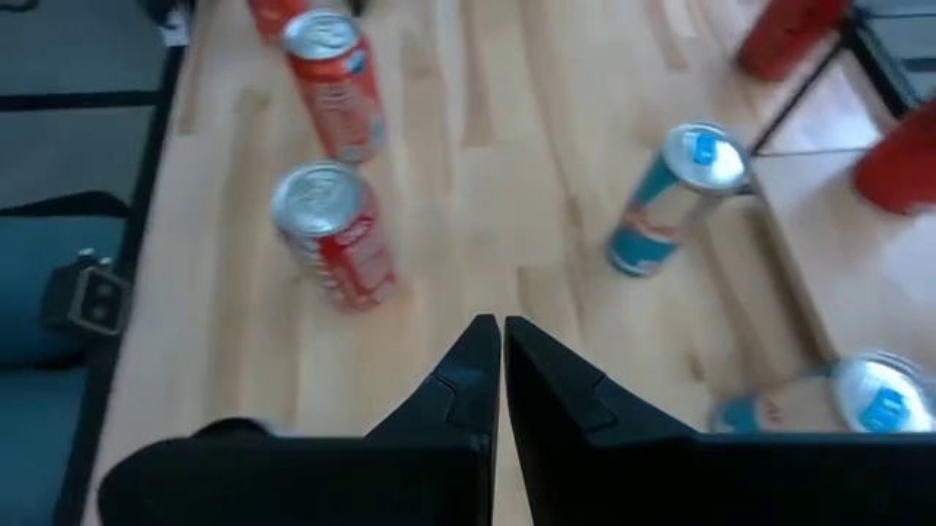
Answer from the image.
Reading the photo right to left like a line of Arabic text, do you come to the red Coca-Cola can at (323, 209) before or after the photo's centre?
Answer: after
After flipping this image so left swaps with right, is the blue can at (696, 173) on the left or right?
Answer: left
If I pad the canvas so the blue can at (696, 173) ends up centred, which side needs the extra padding, right or left?
Answer: right
To find the red Coca-Cola can at (323, 209) in a copy of this photo rotated 180 degrees, should you look on the left or right?
Answer: right
